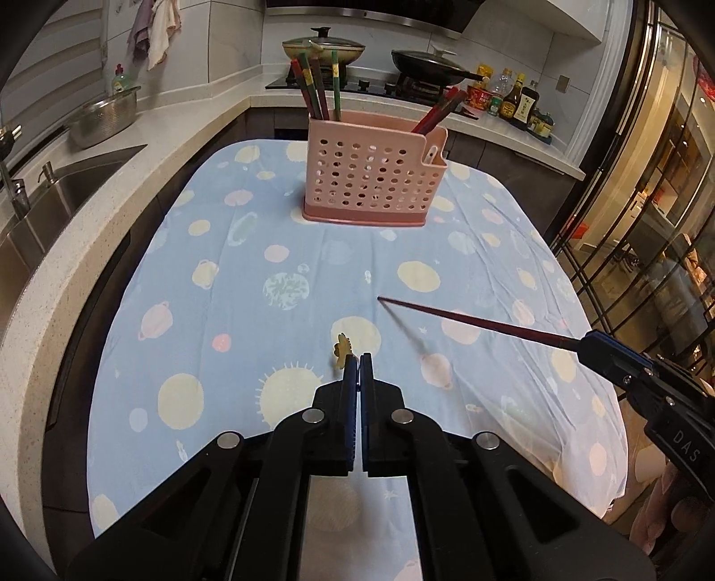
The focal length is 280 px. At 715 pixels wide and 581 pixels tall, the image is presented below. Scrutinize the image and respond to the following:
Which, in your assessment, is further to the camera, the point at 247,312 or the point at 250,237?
the point at 250,237

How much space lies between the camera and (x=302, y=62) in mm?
190

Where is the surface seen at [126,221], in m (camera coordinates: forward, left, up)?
(0.270, 0.320, 0.094)

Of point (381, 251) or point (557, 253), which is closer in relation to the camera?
point (381, 251)

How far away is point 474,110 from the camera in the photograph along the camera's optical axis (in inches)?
37.28

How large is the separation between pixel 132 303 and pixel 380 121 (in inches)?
14.97

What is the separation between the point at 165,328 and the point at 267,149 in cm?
39.1

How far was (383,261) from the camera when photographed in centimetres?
33.6

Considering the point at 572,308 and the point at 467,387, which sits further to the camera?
the point at 572,308

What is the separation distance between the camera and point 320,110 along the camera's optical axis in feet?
0.804

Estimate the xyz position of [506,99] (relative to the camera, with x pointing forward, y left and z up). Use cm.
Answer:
(92.3, -69.6, 89.4)

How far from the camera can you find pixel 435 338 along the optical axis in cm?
27.8

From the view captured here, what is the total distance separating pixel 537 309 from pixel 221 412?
1.323ft

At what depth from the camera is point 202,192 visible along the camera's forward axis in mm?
372

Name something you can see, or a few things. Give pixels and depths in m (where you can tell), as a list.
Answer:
- pink perforated utensil holder [373, 175]: 0.317 m
- blue planet-print cloth [215, 285]: 0.272 m
- metal bowl [105, 119]
- small gold spoon [341, 352]

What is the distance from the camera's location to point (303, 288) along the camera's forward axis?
29.0 centimetres

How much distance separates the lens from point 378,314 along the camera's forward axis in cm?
28.6

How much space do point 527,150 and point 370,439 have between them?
1064 mm
